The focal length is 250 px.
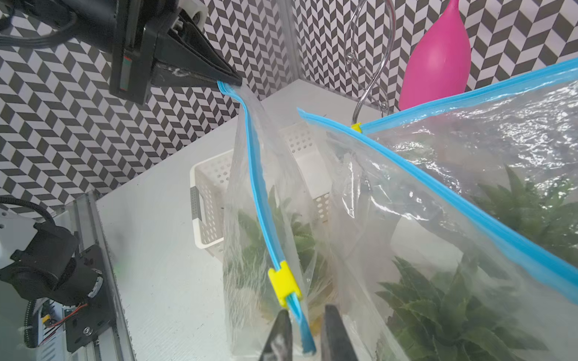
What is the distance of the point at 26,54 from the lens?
1.588 feet

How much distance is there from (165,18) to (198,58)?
0.04 meters

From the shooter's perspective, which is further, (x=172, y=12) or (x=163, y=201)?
(x=163, y=201)

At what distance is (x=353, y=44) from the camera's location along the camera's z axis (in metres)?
0.65

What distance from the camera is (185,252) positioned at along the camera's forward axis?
47.4cm

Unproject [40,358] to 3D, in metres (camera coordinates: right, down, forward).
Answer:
(-0.399, 0.264, 0.391)

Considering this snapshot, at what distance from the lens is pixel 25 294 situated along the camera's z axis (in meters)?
0.36

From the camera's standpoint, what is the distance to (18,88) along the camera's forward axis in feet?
1.63

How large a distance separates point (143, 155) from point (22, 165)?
9.76 inches

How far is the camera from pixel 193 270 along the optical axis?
1.457ft

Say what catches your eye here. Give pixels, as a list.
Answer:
- yellow slider (283, 279)

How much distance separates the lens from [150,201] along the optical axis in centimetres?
58.8

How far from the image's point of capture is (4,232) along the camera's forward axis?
31.9cm

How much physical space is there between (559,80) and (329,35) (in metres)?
0.61

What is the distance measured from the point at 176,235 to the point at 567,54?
2.323 ft

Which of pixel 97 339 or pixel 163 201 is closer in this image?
pixel 97 339

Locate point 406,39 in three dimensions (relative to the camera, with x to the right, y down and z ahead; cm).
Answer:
(25.1, -28.4, 53.5)

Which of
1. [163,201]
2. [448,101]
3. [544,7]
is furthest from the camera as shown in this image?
[163,201]
